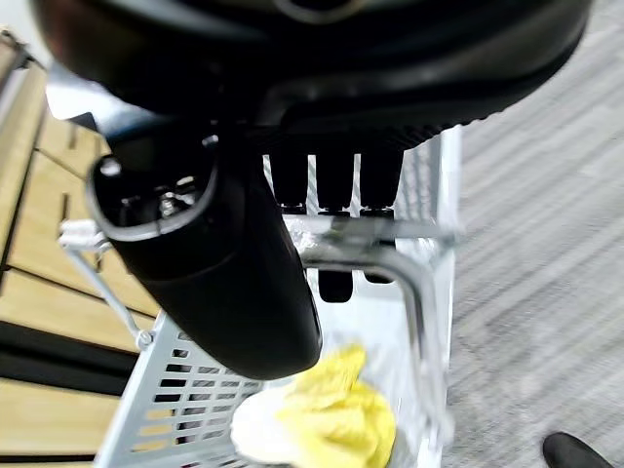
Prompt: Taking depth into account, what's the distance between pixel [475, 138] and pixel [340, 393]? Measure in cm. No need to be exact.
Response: 79cm.

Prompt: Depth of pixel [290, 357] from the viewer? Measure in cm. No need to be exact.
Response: 9cm.

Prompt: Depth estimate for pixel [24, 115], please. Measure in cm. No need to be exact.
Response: 87cm.

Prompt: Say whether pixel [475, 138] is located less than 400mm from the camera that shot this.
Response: Nope.

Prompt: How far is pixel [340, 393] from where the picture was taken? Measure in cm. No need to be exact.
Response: 32cm.

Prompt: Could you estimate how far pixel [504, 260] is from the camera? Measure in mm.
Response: 635mm.

